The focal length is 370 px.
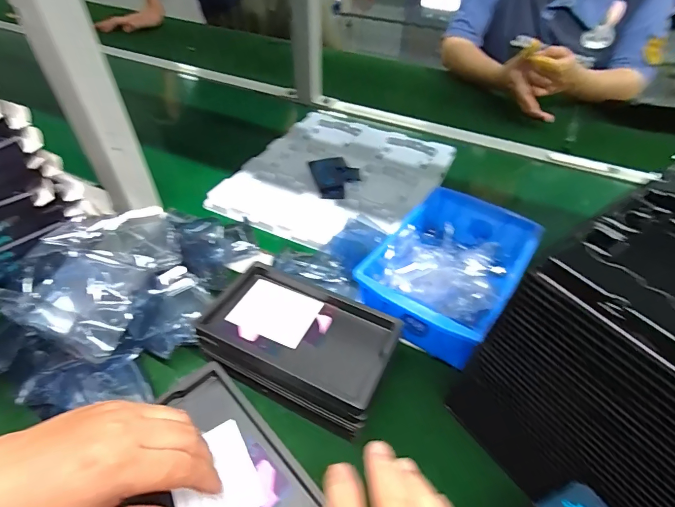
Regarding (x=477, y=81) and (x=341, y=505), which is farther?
(x=477, y=81)

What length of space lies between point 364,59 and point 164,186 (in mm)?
661

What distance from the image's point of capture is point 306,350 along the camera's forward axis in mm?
310

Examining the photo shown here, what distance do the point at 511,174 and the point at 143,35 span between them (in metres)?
1.136

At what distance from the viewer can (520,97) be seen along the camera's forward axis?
725mm

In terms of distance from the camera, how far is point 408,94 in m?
0.931

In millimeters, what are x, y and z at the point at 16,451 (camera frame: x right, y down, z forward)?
(-179, 110, 208)

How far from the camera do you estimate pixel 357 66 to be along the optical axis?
989 millimetres

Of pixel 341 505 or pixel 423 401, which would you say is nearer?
pixel 341 505

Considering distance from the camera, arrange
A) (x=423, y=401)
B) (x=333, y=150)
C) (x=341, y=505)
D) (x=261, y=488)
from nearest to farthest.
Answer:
(x=341, y=505) → (x=261, y=488) → (x=423, y=401) → (x=333, y=150)

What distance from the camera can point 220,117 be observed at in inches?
32.25

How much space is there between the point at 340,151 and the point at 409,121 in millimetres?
189

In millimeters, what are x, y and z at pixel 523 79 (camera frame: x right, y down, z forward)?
(354, -331, 708)

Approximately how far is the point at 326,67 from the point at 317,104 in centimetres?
27.6

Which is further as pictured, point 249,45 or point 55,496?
point 249,45

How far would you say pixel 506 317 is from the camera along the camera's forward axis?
0.796ft

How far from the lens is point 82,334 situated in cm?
32.2

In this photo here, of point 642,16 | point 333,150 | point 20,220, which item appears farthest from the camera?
point 642,16

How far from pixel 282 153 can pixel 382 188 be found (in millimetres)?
182

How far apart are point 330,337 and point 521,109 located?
2.132 ft

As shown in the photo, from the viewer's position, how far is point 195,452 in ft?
0.778

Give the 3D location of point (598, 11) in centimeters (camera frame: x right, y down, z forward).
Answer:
(59.6, -55.1, 85.1)

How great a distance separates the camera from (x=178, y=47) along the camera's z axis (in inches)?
43.26
